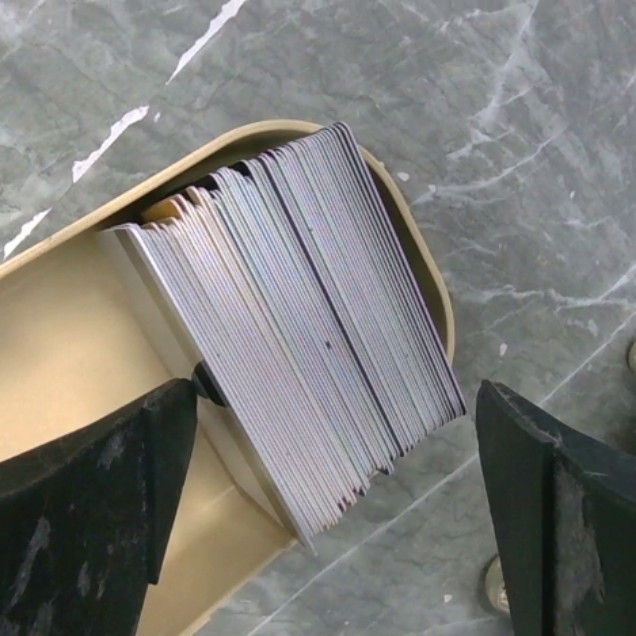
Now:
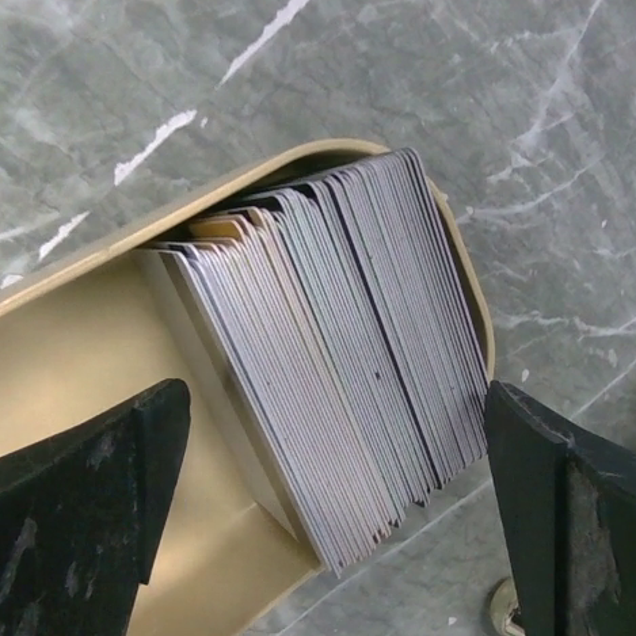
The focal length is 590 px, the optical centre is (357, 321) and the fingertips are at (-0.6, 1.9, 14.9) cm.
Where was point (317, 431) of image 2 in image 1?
[272, 401]
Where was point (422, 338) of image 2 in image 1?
[368, 305]
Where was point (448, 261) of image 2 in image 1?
[388, 228]
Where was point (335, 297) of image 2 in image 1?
[277, 268]
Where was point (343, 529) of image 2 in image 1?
[307, 498]
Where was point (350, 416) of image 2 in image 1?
[303, 385]
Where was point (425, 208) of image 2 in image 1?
[360, 179]
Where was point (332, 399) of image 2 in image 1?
[284, 367]
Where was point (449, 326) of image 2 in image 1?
[396, 292]
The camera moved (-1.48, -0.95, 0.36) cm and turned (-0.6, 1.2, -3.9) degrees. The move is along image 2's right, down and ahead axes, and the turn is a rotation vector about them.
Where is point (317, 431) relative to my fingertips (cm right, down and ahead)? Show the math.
In image 1: (272, 401)
Lens distortion: small
Corrected for the turn = (272, 401) rotated by (0.6, -1.2, 3.9) degrees = (254, 389)
Shift in x = 254 - 317 = -63 px
Pixels from centre = 254 - 357 = -103 px
Depth = (focal length * move right - pixels from centre * move ahead) / shift = (590 * (-1.48) - (-103) * 0.36) / (-63) = (-873.2 - (-37.08)) / (-63) = -836.12 / (-63) = 13.3 cm
Right of the camera = (x - centre x) * depth / focal length = (317 - 357) * 13.3 / 590 = -0.9 cm
Down from the camera = (y - centre y) * depth / focal length = (431 - 321) * 13.3 / 590 = 2.5 cm
From the fingertips = (right, down, depth) - fingertips = (-0.9, 2.5, 13.3) - (-0.6, 1.9, 14.9) = (-0.3, 0.6, -1.6) cm
Between the fingers? yes
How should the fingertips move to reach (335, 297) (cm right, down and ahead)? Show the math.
In image 1: (277, 268)
Lens distortion: small
Corrected for the turn = (277, 268) rotated by (0.6, -1.2, 3.9) degrees = (268, 256)
Shift in x = 268 - 335 = -67 px
Pixels from centre = 268 - 357 = -89 px
Depth = (focal length * move right - pixels from centre * move ahead) / shift = (590 * (-1.48) - (-89) * 0.36) / (-67) = (-873.2 - (-32.04)) / (-67) = -841.16 / (-67) = 12.6 cm
Right of the camera = (x - centre x) * depth / focal length = (335 - 357) * 12.6 / 590 = -0.5 cm
Down from the camera = (y - centre y) * depth / focal length = (297 - 321) * 12.6 / 590 = -0.5 cm
From the fingertips = (right, down, depth) - fingertips = (-0.5, -0.5, 12.6) - (-0.6, 1.9, 14.9) = (0.1, -2.4, -2.3) cm
Between the fingers? no
